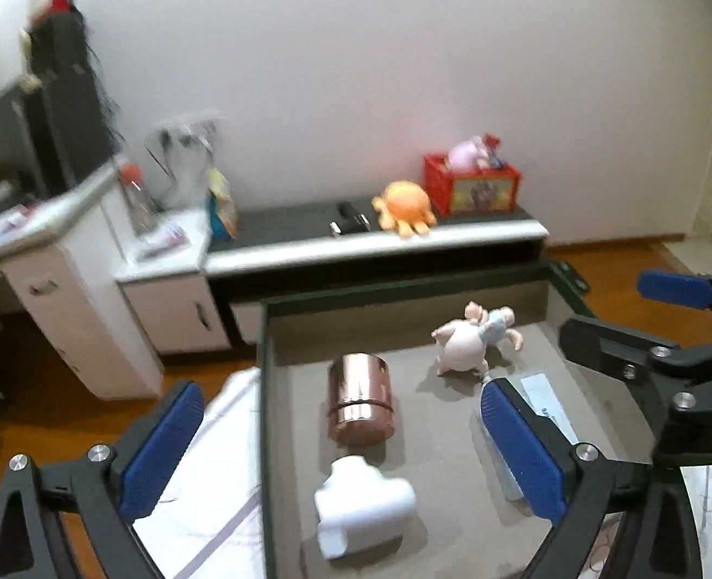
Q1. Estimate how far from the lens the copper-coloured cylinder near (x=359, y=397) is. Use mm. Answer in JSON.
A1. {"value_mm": 207}

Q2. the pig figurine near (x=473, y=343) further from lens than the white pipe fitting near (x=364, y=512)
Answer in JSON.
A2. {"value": true}

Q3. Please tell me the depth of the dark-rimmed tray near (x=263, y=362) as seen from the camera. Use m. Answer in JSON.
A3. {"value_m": 0.222}

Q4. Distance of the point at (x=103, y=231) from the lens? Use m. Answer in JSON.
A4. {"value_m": 0.784}

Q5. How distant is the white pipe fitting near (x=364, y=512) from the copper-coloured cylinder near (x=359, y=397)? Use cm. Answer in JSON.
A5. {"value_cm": 7.7}

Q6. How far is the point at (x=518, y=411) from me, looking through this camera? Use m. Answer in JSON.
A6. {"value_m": 0.085}

